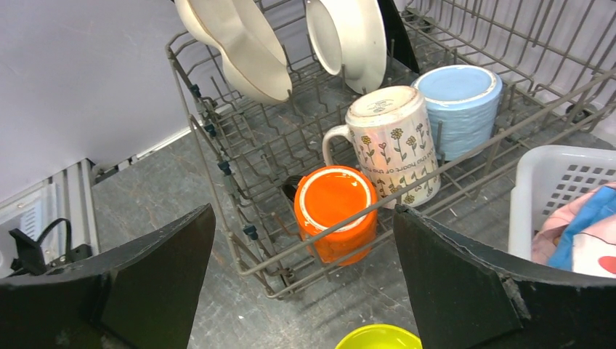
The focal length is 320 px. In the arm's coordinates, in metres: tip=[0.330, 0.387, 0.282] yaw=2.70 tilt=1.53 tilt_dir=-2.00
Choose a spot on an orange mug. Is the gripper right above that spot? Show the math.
Orange mug: at (334, 193)
Where the gripper would land: (345, 328)
Error right in the image ≈ 0.007 m, ignoring height (the point only appears left of the landing spot because of the viewpoint)
Error up in the image ≈ 0.100 m
Image right, in the arm's axes = (cos(yaw), sin(yaw)) = (cos(2.70), sin(2.70)) = (-0.904, 0.427)
Image up, in the arm's axes = (-sin(yaw), cos(yaw)) = (-0.427, -0.904)
Move = error right * image right + error up * image up = 0.007 * (-0.904, 0.427) + 0.100 * (-0.427, -0.904) = (-0.049, -0.087) m
Target = tip + move = (0.330, 0.387) + (-0.049, -0.087) = (0.281, 0.300) m
Distance to move = sqrt((-0.049)^2 + (-0.087)^2) = 0.100 m
Lined up (within 0.02 m)? 0.100 >= 0.02, so no
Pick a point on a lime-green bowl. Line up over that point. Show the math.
Lime-green bowl: at (366, 334)
Where the gripper would land: (345, 328)
Error right in the image ≈ 0.024 m
Error up in the image ≈ -0.015 m
Image right, in the arm's axes = (cos(yaw), sin(yaw)) = (cos(2.70), sin(2.70)) = (-0.904, 0.427)
Image up, in the arm's axes = (-sin(yaw), cos(yaw)) = (-0.427, -0.904)
Move = error right * image right + error up * image up = 0.024 * (-0.904, 0.427) + (-0.015) * (-0.427, -0.904) = (-0.015, 0.024) m
Target = tip + move = (0.330, 0.387) + (-0.015, 0.024) = (0.315, 0.411) m
Distance to move = sqrt((-0.015)^2 + 0.024^2) = 0.028 m
Already lined up (within 0.02 m)? 0.028 >= 0.02, so no
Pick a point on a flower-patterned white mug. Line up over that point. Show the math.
Flower-patterned white mug: at (386, 130)
Where the gripper would land: (345, 328)
Error right in the image ≈ 0.064 m
Error up in the image ≈ 0.148 m
Image right, in the arm's axes = (cos(yaw), sin(yaw)) = (cos(2.70), sin(2.70)) = (-0.904, 0.427)
Image up, in the arm's axes = (-sin(yaw), cos(yaw)) = (-0.427, -0.904)
Move = error right * image right + error up * image up = 0.064 * (-0.904, 0.427) + 0.148 * (-0.427, -0.904) = (-0.121, -0.106) m
Target = tip + move = (0.330, 0.387) + (-0.121, -0.106) = (0.209, 0.281) m
Distance to move = sqrt((-0.121)^2 + (-0.106)^2) = 0.161 m
Already lined up (within 0.02 m)? 0.161 >= 0.02, so no
